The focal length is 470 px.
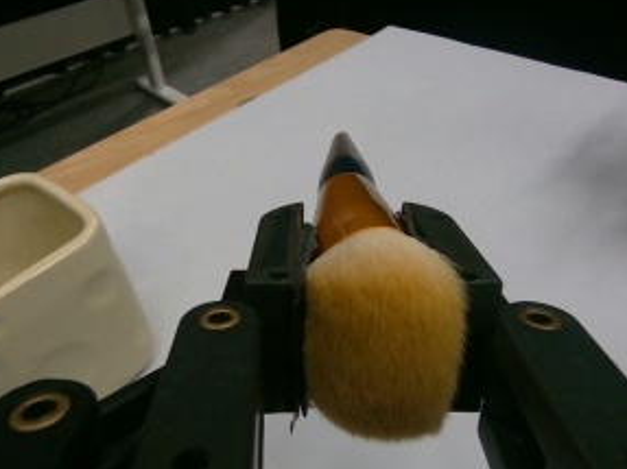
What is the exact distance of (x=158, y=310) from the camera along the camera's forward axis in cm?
30.7

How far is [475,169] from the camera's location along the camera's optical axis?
40.7cm

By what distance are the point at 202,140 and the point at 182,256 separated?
156 millimetres

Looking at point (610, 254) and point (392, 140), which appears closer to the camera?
point (610, 254)

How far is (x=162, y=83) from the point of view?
5.751 ft

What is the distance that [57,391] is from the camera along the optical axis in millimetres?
61

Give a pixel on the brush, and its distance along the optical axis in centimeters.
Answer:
(379, 321), 7.1 centimeters

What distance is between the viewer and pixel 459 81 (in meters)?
0.53

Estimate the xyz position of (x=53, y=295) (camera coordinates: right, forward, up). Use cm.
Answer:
(-11.1, 20.0, -2.6)

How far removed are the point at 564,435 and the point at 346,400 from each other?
0.03m

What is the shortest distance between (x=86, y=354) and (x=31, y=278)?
0.177 ft

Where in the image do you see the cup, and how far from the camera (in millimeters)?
[9,284], 186 millimeters

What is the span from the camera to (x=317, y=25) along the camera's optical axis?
1.41 m

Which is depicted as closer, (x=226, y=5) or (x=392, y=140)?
(x=392, y=140)

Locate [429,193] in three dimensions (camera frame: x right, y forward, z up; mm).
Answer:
(94, 387, 34)

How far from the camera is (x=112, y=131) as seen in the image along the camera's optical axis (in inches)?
63.68

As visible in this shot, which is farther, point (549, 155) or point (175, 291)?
point (549, 155)

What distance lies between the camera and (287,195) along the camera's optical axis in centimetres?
38.9
